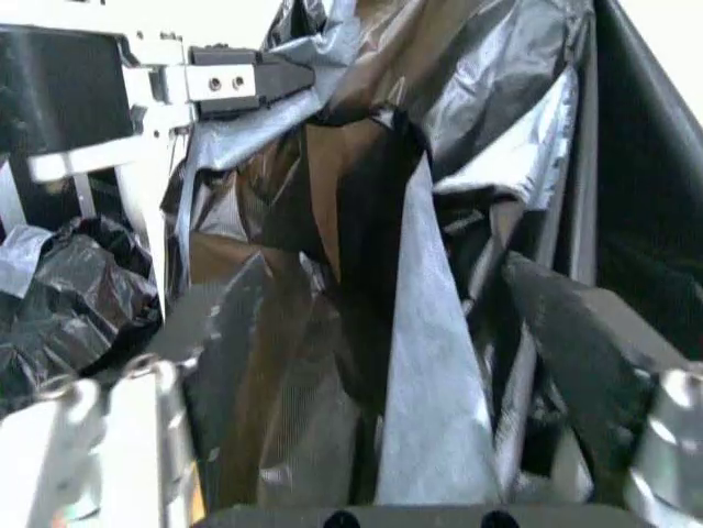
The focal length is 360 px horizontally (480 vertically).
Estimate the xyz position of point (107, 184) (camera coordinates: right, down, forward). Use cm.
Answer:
(-67.8, -17.2, 100.7)

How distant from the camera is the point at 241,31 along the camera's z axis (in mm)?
419

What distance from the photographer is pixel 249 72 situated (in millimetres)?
169

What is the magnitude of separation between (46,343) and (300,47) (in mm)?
720

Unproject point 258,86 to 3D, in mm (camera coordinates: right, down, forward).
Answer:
(-43, -65, 174)

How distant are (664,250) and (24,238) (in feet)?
3.204

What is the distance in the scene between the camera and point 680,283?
0.681 feet

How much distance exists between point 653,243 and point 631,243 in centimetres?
1.1

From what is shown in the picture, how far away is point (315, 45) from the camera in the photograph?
184 millimetres

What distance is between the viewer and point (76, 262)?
28.99 inches

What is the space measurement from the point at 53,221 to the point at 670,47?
3.823ft

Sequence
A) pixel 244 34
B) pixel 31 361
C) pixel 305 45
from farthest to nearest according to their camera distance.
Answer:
pixel 31 361, pixel 244 34, pixel 305 45

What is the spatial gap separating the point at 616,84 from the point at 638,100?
15 millimetres

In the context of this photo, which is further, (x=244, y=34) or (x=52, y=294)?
(x=52, y=294)

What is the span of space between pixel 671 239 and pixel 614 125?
6.1 cm

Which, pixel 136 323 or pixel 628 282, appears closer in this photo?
pixel 628 282

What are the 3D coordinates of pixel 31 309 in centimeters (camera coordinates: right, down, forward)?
(-61.6, 6.5, 69.3)

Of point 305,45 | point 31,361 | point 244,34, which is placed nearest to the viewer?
point 305,45

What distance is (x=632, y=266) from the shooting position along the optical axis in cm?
22.7

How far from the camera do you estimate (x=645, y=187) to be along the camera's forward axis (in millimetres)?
214

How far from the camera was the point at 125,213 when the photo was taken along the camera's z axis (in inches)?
40.86

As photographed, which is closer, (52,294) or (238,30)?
(238,30)

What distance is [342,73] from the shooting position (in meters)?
0.200
